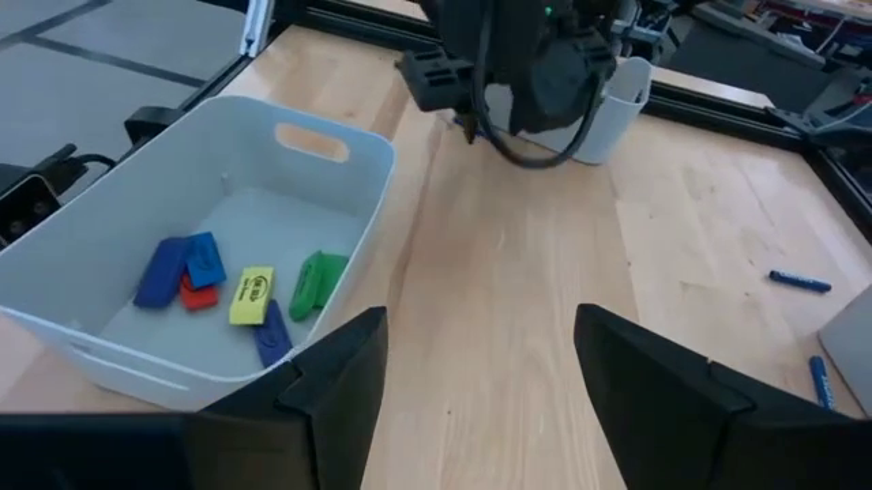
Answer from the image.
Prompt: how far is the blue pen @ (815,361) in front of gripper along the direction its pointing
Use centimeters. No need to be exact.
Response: 19 cm.

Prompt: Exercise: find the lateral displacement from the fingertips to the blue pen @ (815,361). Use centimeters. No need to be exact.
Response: 29 cm to the right.

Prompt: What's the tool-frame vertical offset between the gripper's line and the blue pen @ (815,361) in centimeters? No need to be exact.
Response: 15 cm down.

